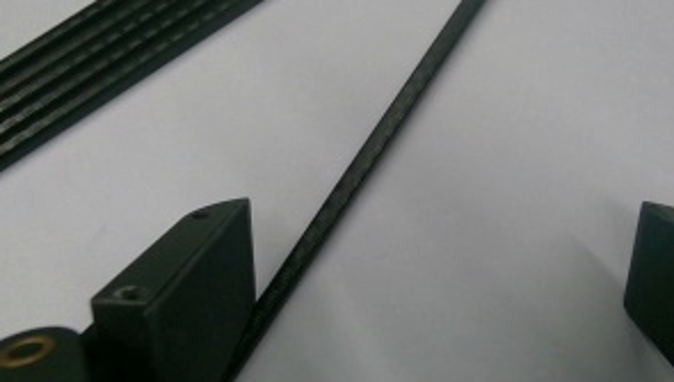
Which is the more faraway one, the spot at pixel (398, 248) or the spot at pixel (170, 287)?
the spot at pixel (398, 248)
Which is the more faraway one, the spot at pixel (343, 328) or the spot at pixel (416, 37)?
the spot at pixel (416, 37)
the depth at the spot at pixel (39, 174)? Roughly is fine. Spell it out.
five inches
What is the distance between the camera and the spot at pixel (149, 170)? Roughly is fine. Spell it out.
five inches
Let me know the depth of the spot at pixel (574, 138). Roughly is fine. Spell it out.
five inches
